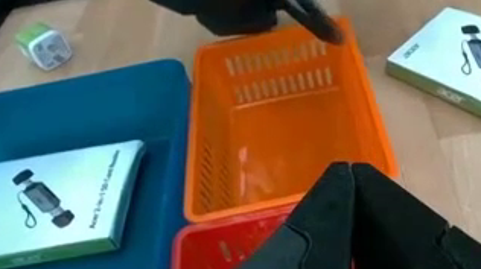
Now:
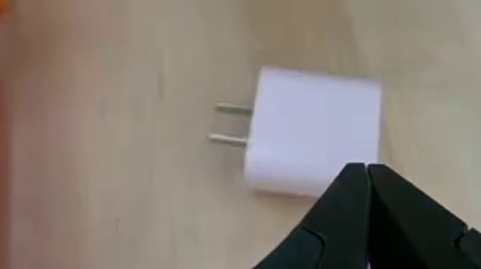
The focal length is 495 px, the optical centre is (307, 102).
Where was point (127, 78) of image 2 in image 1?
hidden
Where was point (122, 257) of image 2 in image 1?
out of view
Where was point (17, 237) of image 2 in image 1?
out of view
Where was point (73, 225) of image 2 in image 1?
out of view
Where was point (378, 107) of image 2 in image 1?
out of view
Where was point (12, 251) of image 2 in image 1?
out of view
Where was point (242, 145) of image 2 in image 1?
out of view
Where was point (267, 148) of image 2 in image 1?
out of view
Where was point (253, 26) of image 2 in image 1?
out of view
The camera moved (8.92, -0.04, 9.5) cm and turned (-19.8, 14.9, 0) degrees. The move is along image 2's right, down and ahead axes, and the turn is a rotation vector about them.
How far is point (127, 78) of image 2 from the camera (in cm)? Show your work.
Same point in image 1: hidden, so can't triangulate
Estimated depth ≈ 19.6 cm
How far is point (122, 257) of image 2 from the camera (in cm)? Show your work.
Same point in image 1: out of view, so can't triangulate
Estimated depth ≈ 16.6 cm
